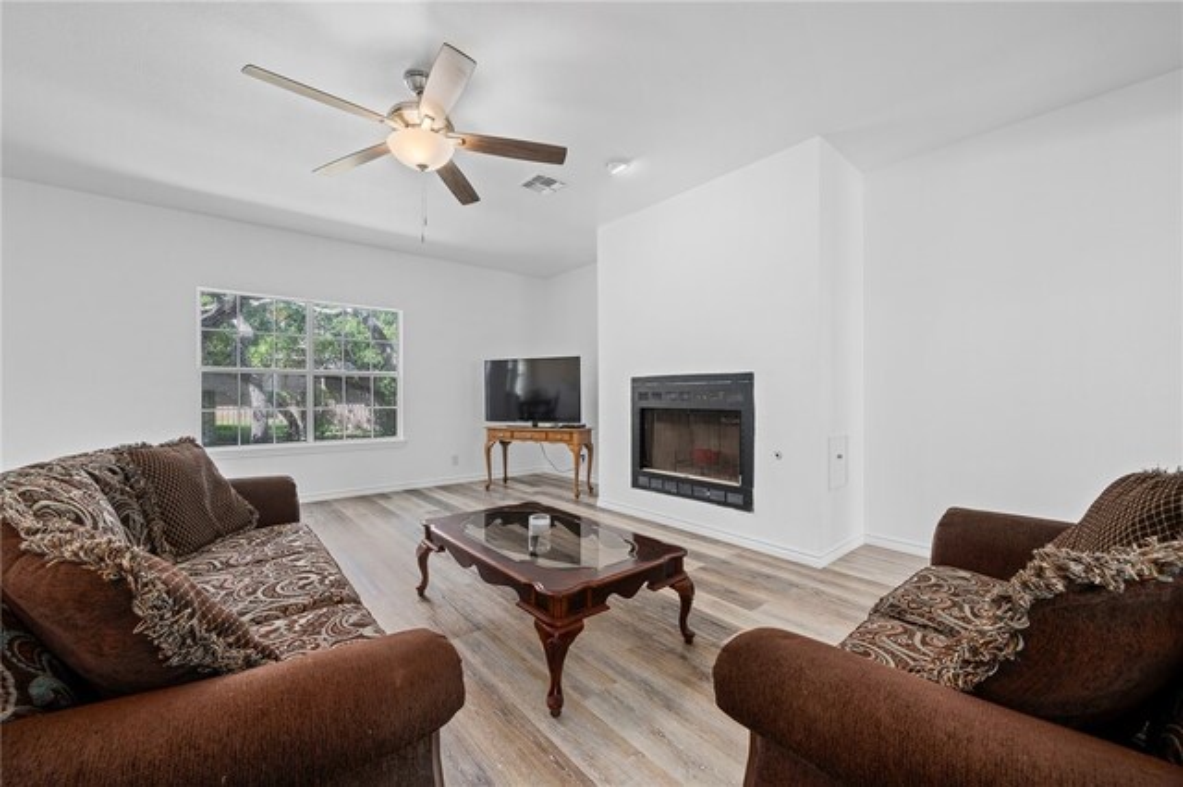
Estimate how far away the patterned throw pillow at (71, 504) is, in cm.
104.4
